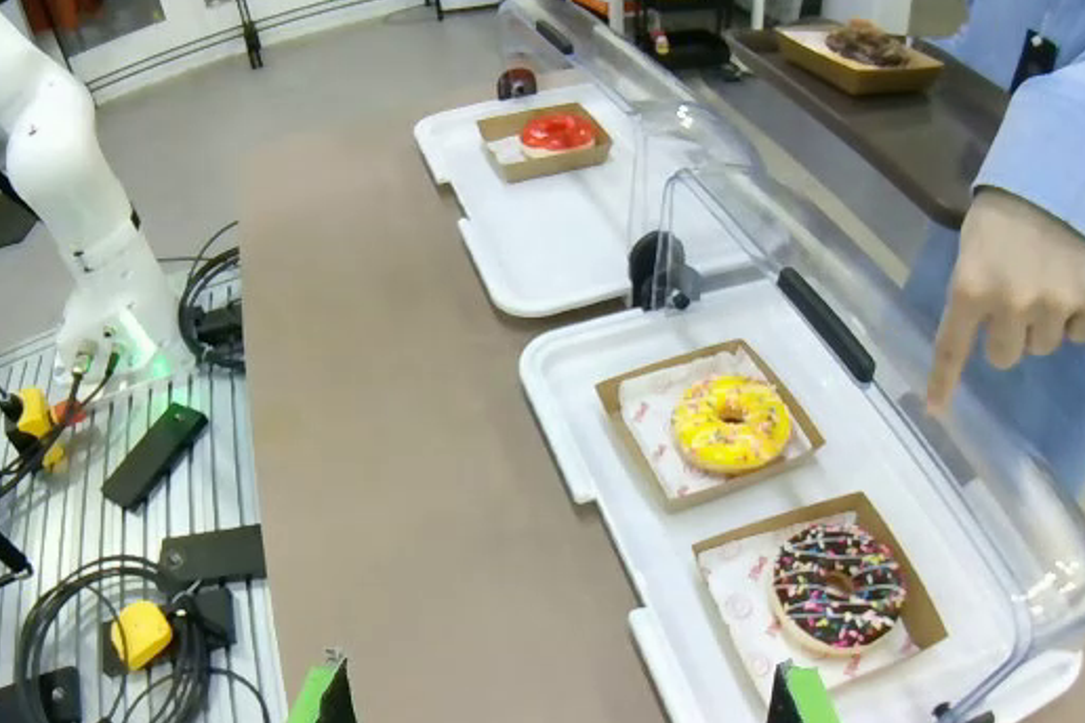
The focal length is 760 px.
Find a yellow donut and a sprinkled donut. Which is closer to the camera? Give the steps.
Yellow donut: pixel (730, 423), depth ≈ 60.4 cm
Sprinkled donut: pixel (840, 591), depth ≈ 47.9 cm
Comparison: 47.9 < 60.4
Closer: sprinkled donut
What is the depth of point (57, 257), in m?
2.55
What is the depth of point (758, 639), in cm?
49.9
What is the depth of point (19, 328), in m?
2.28
